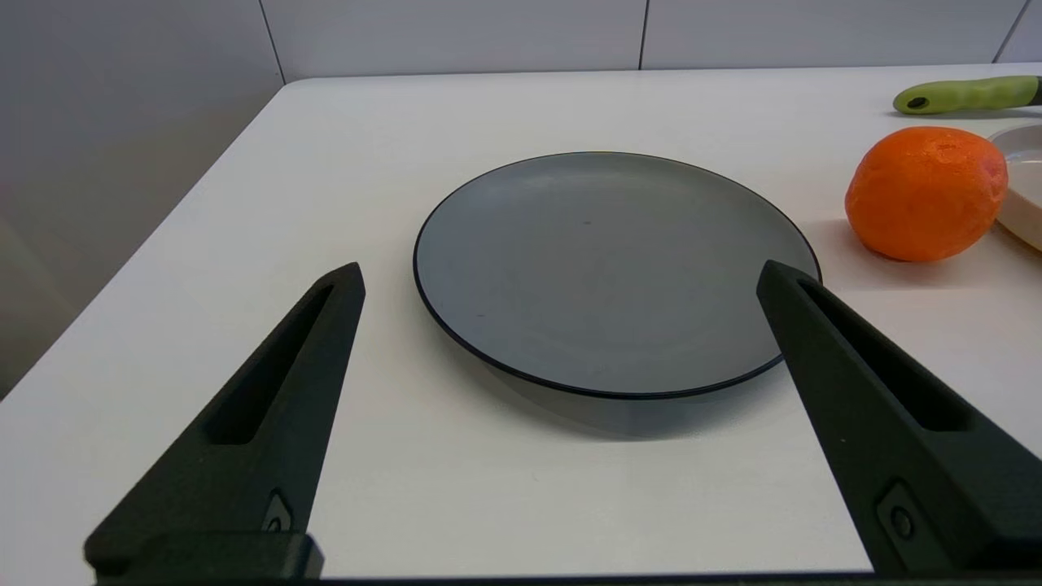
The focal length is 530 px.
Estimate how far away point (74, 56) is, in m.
0.564
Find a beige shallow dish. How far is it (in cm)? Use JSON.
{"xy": [1014, 214], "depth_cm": 31.9}
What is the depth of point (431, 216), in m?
0.320
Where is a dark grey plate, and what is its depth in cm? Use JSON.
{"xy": [591, 253], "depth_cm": 32.0}
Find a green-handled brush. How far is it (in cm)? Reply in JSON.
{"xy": [1014, 90], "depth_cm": 47.0}
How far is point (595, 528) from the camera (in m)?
0.199
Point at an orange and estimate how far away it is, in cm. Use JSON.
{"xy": [928, 185], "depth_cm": 28.1}
